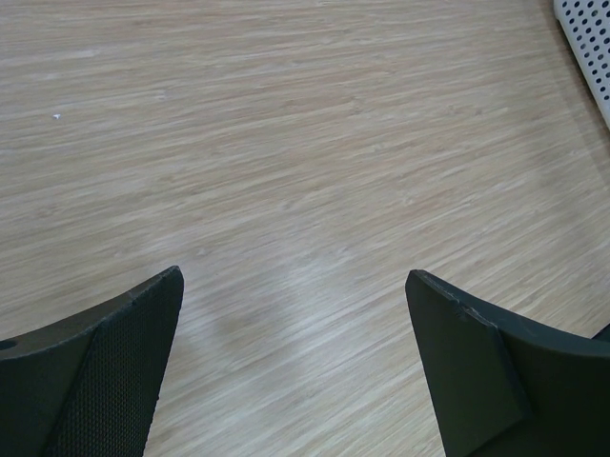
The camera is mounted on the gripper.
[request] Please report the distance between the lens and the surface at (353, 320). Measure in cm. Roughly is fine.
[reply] 27
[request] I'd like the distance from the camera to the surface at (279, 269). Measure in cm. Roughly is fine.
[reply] 25
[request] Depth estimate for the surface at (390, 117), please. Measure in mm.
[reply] 321
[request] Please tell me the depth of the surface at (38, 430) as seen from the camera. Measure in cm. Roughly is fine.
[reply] 7
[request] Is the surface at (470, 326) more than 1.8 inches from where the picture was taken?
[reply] yes
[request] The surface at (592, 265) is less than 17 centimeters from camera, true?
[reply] no
